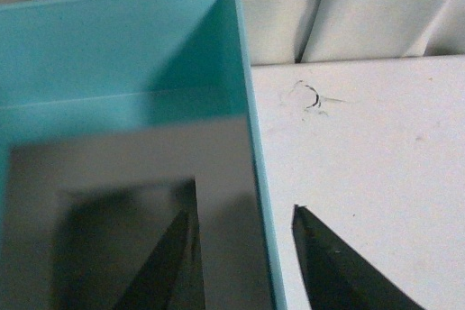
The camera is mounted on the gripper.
* **lateral move to align with the box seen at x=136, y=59 (centimeters; count right as positive):** -5.5
* **forward reach from fingertips to the box (centimeters):** 19.0
